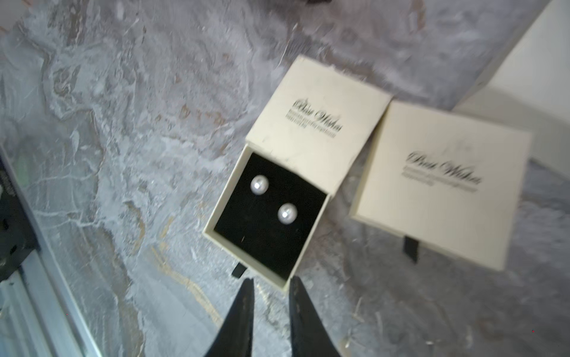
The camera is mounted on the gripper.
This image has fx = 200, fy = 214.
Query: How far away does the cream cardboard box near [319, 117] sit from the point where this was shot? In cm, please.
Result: about 15.0 centimetres
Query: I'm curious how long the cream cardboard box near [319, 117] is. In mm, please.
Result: about 153 millimetres
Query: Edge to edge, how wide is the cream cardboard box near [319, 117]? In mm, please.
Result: about 77 millimetres
